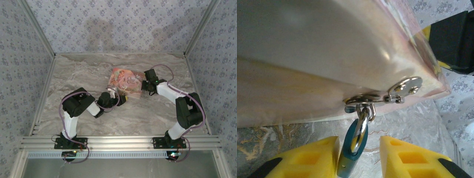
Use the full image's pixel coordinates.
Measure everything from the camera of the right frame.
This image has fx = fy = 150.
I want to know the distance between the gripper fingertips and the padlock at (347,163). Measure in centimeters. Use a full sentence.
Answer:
The distance from the fingertips to the padlock at (347,163) is 1.6 cm.
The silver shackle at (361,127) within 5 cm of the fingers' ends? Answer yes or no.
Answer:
Yes.
